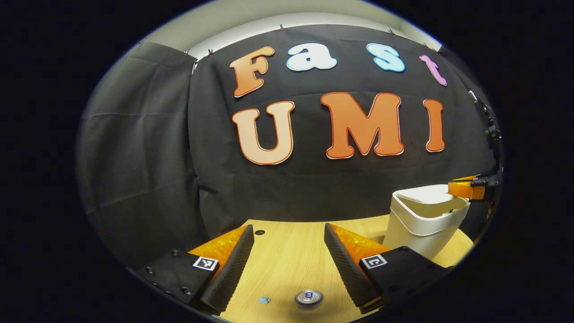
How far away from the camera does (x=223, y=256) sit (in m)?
0.08

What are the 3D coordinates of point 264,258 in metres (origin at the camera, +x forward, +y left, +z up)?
(0.385, 0.076, -0.357)

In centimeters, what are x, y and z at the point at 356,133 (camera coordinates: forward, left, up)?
(50.6, -27.3, 13.8)

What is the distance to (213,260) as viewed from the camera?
69 millimetres

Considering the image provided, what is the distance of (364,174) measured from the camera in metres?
0.54

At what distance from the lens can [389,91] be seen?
0.43m

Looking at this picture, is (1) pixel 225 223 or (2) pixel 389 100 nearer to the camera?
(2) pixel 389 100

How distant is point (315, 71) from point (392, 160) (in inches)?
21.65

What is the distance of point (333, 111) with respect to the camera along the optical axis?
511 millimetres

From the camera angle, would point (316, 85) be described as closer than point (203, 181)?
Yes

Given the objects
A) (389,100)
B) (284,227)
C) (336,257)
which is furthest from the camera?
(284,227)

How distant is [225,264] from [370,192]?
63.0cm

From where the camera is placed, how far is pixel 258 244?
477 mm

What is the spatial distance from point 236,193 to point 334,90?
72.4 cm

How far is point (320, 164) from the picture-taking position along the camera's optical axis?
1.887 feet

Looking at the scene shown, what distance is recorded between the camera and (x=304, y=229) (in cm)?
57.8

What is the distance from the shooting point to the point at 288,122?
1.884 feet

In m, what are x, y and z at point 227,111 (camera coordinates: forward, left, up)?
(0.685, 0.322, 0.332)

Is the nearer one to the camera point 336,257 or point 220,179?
point 336,257

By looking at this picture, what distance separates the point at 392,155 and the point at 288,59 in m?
0.68

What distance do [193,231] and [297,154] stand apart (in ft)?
2.31

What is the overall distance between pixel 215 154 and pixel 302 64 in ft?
2.16

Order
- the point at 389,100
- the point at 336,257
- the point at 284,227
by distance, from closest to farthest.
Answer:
the point at 336,257 < the point at 389,100 < the point at 284,227
